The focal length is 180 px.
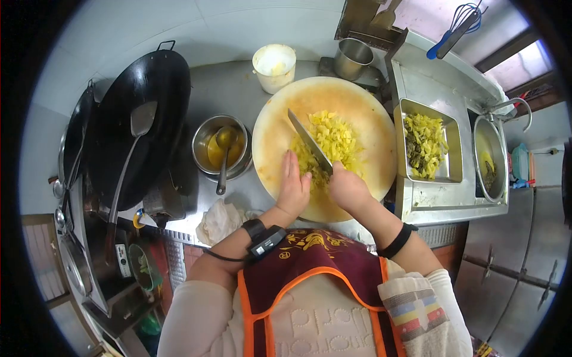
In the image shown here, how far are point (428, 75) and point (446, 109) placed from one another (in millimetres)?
134

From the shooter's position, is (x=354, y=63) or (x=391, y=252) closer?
(x=391, y=252)

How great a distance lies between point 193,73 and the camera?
483mm

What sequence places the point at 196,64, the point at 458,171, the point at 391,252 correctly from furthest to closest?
1. the point at 196,64
2. the point at 458,171
3. the point at 391,252

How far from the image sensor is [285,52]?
16.35 inches

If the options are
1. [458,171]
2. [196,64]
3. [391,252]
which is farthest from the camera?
[196,64]

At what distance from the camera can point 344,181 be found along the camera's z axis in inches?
13.23

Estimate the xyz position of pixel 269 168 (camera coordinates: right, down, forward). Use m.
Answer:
(-0.070, -0.038, 0.434)

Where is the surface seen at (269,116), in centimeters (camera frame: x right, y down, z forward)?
(-7.5, -17.0, 43.5)

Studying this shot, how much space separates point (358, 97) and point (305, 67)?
0.769 ft

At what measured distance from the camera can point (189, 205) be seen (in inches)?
19.66

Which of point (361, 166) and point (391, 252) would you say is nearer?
point (391, 252)

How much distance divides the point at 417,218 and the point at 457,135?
295 mm

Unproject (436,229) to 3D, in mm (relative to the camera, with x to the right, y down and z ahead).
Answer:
(1219, 401, 1244)

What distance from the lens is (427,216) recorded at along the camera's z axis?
1.322 feet

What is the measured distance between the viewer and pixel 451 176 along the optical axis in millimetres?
405

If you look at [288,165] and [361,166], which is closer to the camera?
[288,165]

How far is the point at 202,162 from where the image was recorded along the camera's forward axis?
1.497 ft

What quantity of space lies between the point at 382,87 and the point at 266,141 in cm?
43.8

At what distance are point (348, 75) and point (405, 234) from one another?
1.503 feet

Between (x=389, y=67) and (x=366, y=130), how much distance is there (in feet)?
0.769

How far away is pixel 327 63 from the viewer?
480 millimetres

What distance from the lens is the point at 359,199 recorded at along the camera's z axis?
12.32 inches
